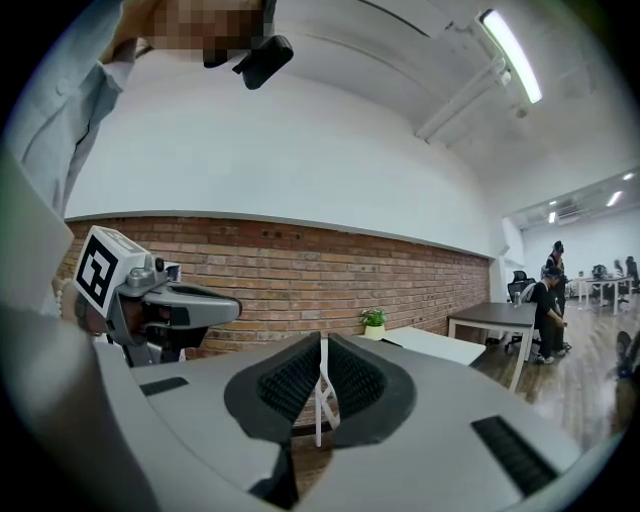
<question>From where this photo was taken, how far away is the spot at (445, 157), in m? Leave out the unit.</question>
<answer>1.566</answer>
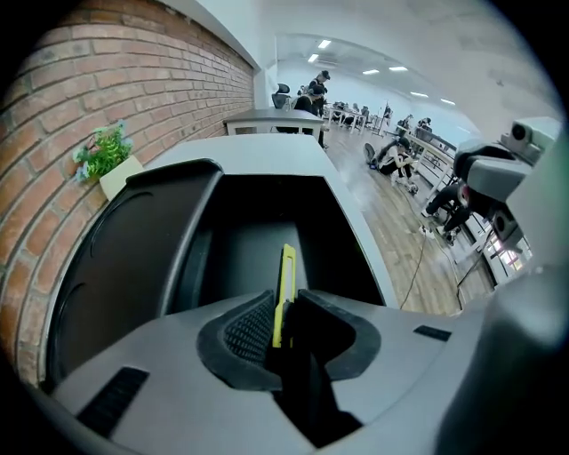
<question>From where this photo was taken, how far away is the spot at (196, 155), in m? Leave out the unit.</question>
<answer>0.346</answer>
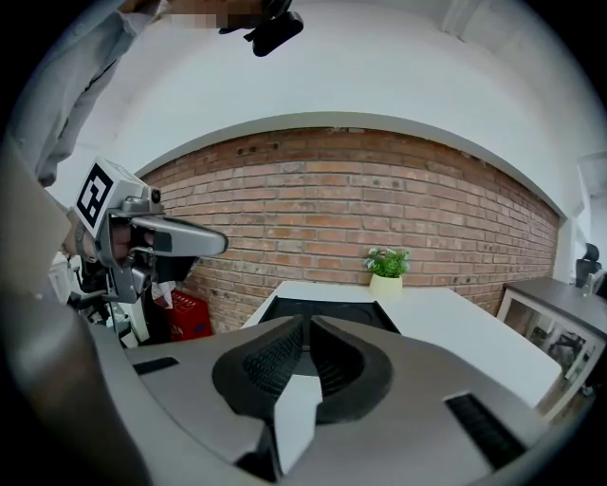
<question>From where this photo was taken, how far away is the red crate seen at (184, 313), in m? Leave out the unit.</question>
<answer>0.625</answer>
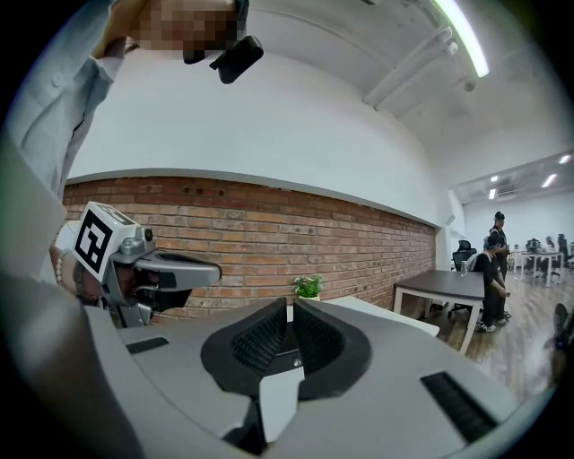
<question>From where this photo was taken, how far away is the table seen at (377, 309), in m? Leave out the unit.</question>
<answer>0.630</answer>
